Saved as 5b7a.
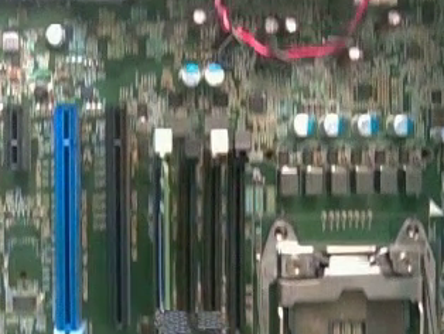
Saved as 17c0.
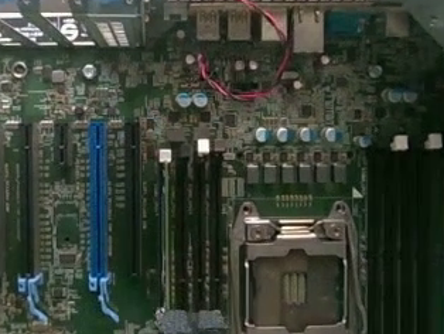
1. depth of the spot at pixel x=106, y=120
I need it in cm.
32.9 centimetres
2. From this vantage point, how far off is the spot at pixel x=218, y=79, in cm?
33.4 centimetres
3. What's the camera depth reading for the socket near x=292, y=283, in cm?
34.8 centimetres
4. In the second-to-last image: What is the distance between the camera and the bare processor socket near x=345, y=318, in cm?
24.7 centimetres
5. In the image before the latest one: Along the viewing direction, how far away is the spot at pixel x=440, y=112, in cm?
24.8 centimetres
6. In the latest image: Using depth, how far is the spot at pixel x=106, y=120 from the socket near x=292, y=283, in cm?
14.9 centimetres
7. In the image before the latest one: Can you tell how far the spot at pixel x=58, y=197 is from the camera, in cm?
22.3 centimetres
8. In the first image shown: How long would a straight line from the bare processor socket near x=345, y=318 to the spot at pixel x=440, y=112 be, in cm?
9.7 centimetres
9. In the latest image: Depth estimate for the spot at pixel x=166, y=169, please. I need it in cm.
31.4 centimetres
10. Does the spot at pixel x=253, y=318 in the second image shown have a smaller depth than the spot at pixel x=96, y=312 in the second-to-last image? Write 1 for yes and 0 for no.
0
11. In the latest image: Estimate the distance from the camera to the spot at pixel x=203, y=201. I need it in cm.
33.8 centimetres
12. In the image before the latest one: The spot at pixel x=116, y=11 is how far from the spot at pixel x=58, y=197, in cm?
8.1 centimetres
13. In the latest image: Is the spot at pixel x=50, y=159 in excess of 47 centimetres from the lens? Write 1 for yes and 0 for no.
0
